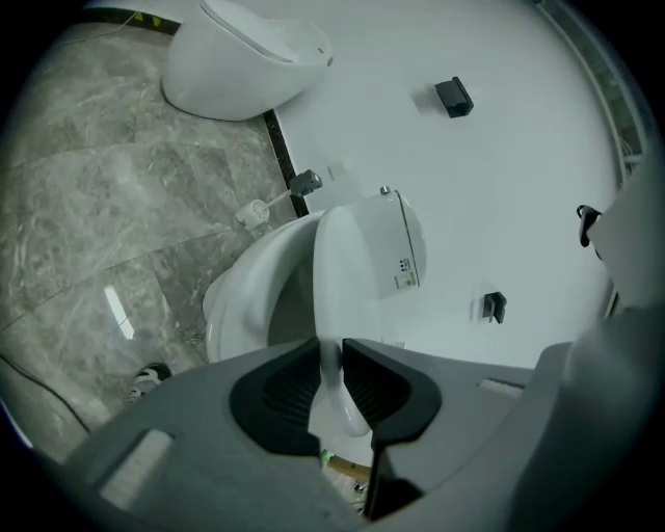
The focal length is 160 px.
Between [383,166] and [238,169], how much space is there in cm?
73.5

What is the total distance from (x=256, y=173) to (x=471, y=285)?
4.494ft

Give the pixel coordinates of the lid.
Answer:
(339,275)

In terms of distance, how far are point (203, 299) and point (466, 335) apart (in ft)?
4.770

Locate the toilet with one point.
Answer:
[240, 303]

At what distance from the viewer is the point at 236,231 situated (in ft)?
1.967

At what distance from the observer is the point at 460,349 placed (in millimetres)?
865

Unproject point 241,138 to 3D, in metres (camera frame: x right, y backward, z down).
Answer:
(-0.497, -0.655, -0.685)

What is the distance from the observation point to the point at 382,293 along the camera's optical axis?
23.06 inches

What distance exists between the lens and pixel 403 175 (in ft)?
2.298

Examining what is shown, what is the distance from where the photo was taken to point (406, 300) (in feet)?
3.000

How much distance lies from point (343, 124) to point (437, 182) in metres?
0.601

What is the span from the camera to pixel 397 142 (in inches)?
25.65

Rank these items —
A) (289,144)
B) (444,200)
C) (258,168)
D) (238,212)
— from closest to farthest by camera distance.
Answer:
(238,212) → (444,200) → (258,168) → (289,144)

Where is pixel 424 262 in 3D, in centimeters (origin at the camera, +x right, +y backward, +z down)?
(34.0, -53.0, -0.3)

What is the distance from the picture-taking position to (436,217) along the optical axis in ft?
2.321

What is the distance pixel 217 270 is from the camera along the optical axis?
0.505m

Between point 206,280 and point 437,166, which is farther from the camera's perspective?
point 437,166
